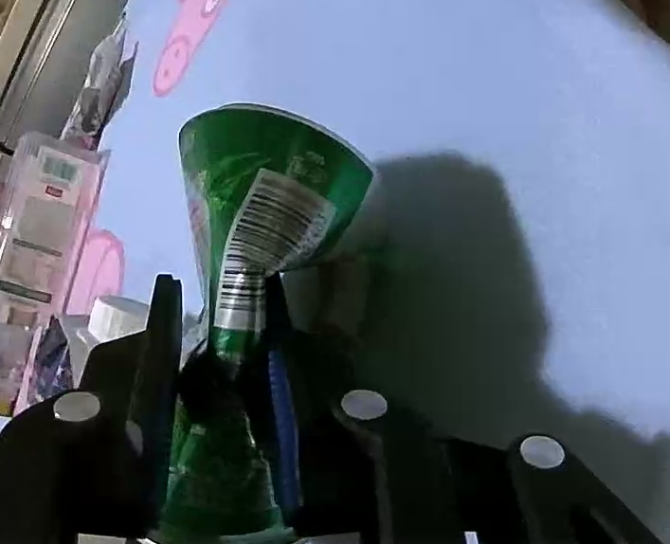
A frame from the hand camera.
Operator: Let me know whether the crushed green can seen at (262,197) is farther from the camera than 0.3 meters. (Y/N)
Don't guess: give "N/A" if it isn't shown.
Robot: N
Operator: Give the depth of pixel (426,303) relative to the camera.
Robot: 0.130 meters from the camera.
Operator: Now find how far pixel (68,221) is from pixel (609,175).
Robot: 0.375 meters
